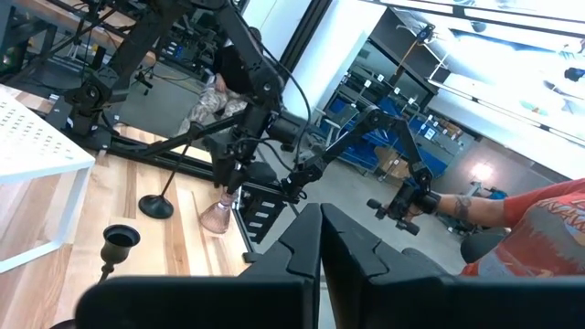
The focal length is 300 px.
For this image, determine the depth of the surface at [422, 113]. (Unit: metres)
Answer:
5.33
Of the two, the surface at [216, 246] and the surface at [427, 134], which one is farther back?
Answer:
surface at [427, 134]
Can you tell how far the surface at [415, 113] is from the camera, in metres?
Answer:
5.34
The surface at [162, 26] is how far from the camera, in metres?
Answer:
0.62
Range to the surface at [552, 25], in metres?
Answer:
2.87
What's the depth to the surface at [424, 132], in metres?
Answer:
5.24
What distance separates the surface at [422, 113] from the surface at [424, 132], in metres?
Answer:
0.37
